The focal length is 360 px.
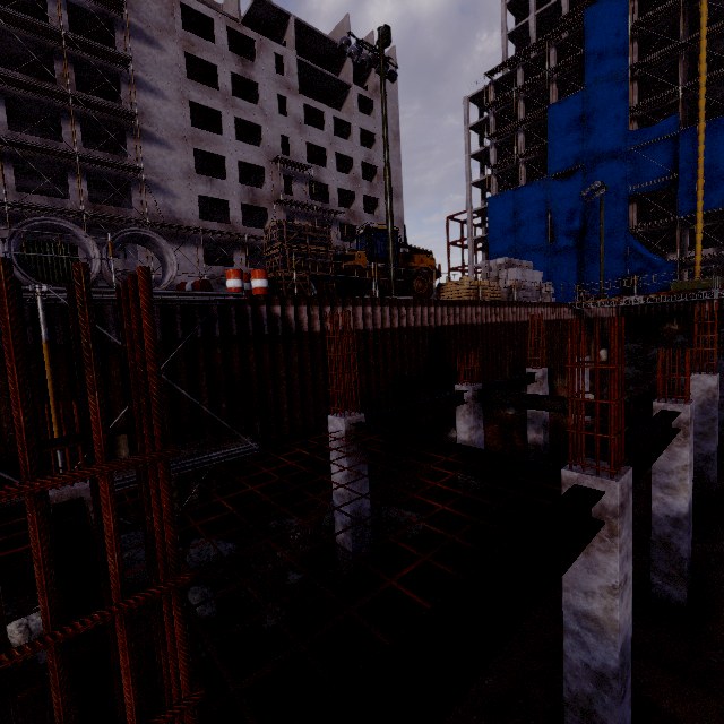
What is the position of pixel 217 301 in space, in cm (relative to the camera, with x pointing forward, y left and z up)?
(1032, 411, 173)

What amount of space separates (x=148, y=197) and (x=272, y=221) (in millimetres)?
10644

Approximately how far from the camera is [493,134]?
48.5 metres

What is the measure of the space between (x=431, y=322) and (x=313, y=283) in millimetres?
6122

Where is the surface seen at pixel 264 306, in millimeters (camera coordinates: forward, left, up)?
(11320, 3060, 1751)

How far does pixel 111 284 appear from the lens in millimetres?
9766

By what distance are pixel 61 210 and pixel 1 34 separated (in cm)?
1160

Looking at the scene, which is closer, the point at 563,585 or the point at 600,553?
the point at 600,553

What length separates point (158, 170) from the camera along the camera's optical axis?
1195 inches

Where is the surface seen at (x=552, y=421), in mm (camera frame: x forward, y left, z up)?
(18797, -9898, -3084)

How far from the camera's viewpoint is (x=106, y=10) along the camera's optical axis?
27766mm

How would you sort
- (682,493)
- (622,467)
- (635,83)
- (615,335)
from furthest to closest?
(635,83) > (682,493) > (622,467) > (615,335)

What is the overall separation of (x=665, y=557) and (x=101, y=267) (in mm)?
15240

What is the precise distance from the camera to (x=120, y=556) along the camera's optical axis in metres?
1.03

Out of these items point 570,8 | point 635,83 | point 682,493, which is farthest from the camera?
point 570,8

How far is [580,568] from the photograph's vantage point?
4484 mm

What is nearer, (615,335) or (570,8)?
(615,335)

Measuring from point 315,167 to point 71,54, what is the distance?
21.2 m

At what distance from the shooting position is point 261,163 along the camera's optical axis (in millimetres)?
36281

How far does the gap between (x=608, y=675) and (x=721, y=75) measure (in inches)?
2006

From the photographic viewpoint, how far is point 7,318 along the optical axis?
87 centimetres

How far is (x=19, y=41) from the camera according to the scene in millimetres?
24734
